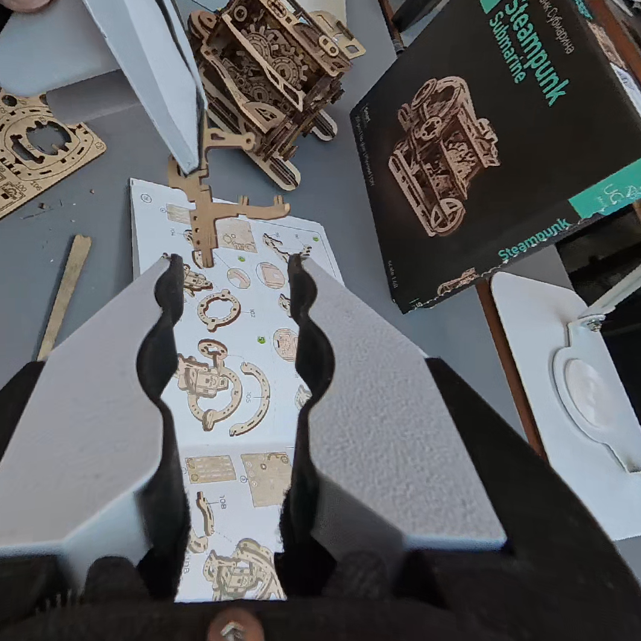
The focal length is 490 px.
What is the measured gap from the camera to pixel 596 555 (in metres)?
0.069

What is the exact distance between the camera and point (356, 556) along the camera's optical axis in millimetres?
64

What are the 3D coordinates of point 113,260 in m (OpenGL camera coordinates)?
(-0.111, 0.031, -0.240)

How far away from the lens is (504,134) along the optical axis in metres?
0.311

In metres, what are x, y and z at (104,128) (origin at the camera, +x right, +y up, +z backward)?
(-0.131, 0.114, -0.267)

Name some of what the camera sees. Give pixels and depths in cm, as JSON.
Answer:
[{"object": "open booklet", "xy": [229, 350], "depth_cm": 24.6}, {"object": "dark kit box", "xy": [498, 124], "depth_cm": 31.4}, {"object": "part-built model", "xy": [266, 61], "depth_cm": 29.8}, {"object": "thin wooden stick", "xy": [66, 293], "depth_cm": 21.5}]

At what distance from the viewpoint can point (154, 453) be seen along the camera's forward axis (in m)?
0.072

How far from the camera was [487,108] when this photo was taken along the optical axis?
32.2 centimetres

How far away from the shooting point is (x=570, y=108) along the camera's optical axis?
0.282m

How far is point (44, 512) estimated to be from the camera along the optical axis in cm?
6.2

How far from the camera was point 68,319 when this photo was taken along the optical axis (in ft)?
0.701
